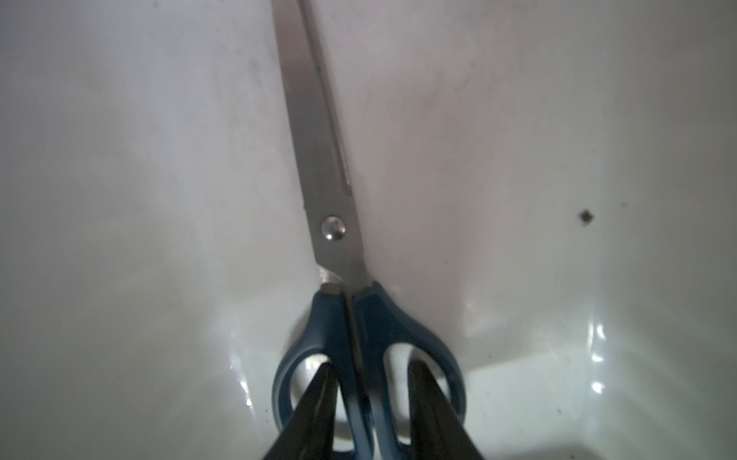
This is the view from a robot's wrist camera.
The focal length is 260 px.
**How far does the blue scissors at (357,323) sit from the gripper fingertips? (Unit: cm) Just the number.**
2.1

